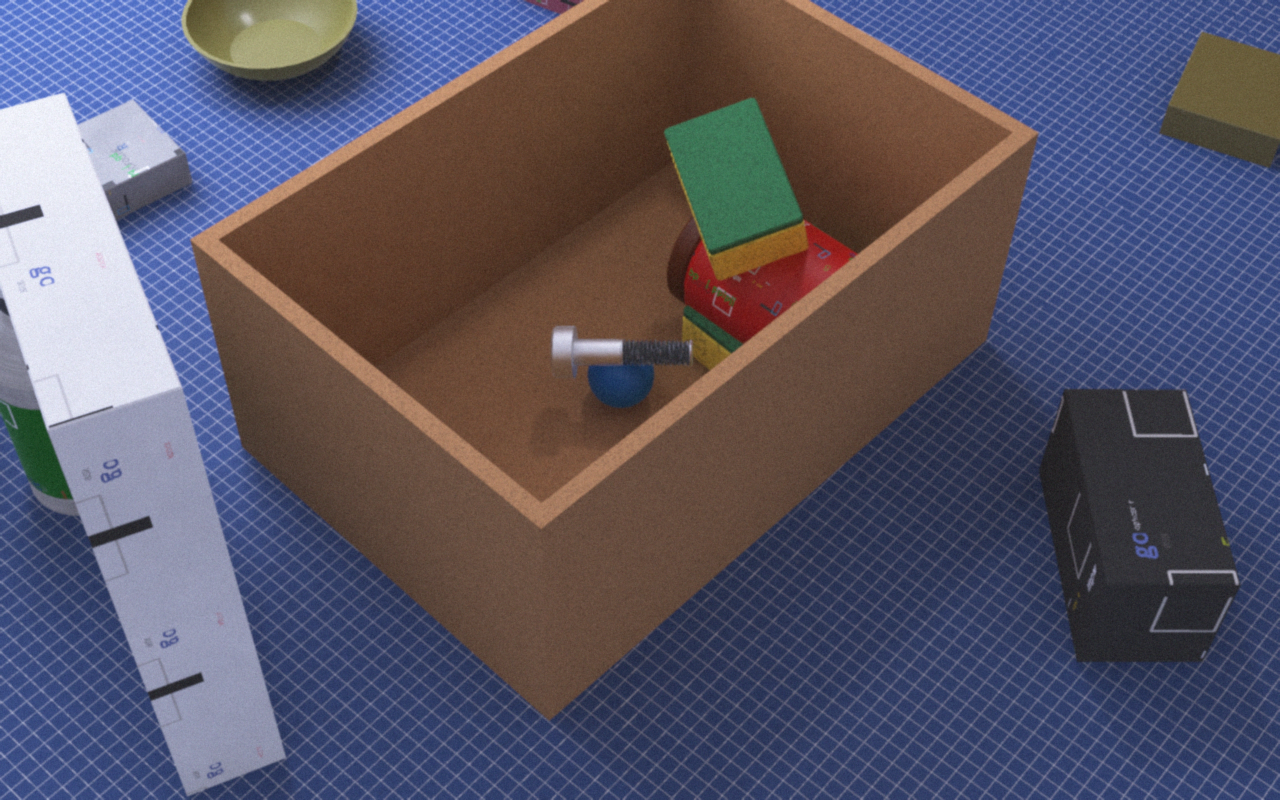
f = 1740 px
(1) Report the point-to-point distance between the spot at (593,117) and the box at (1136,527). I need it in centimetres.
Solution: Approximately 41.7 centimetres.
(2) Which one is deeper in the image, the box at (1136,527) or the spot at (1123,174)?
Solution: The spot at (1123,174).
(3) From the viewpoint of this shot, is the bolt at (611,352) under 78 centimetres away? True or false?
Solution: False.
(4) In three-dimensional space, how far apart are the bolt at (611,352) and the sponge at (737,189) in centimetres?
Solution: Approximately 11.8 centimetres.
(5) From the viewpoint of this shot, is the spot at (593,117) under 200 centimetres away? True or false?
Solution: True.
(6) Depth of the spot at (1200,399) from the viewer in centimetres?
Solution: Approximately 105.8 centimetres.
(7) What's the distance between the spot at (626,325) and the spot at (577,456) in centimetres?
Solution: Approximately 10.9 centimetres.
